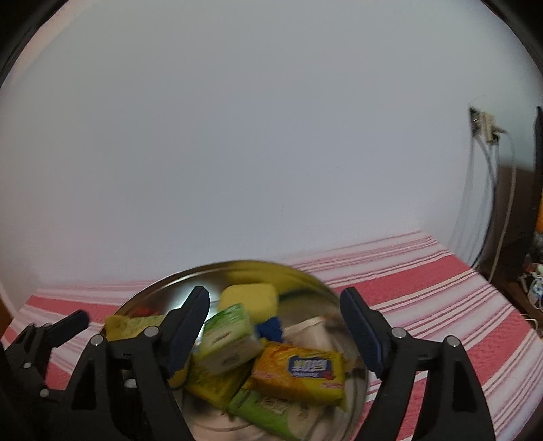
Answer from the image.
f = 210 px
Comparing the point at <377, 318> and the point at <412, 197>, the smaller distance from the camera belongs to the point at <377, 318>.
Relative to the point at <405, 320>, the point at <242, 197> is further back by 5.8 in.
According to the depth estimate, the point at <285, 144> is 12.0 in from the camera.
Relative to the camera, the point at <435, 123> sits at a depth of 11.4 in.
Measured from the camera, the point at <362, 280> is 10.9 in away.
